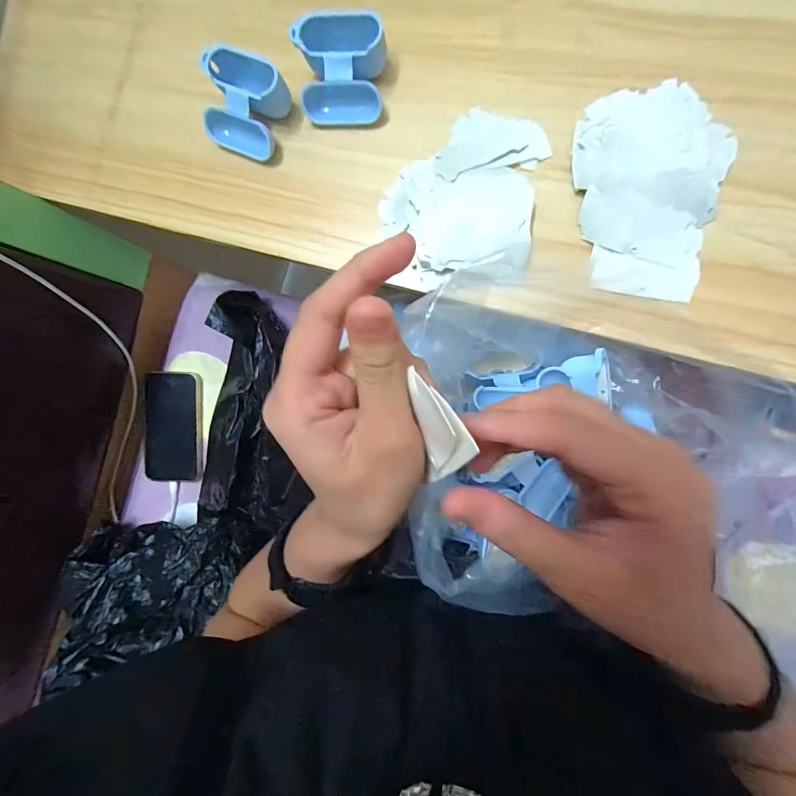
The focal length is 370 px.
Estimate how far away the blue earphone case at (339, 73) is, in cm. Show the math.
Opposite edges: (338, 11), (338, 128)
True size ≈ 8.9 cm
Apparent size = 128 - 11 = 117 px
Depth = focal length · true size / apparent size = 370 · 8.9 / 117 = 28.1 cm
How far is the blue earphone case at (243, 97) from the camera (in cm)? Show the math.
Opposite edges: (246, 52), (246, 157)
True size ≈ 8.8 cm
Apparent size = 157 - 52 = 105 px
Depth = focal length · true size / apparent size = 370 · 8.8 / 105 = 31.0 cm
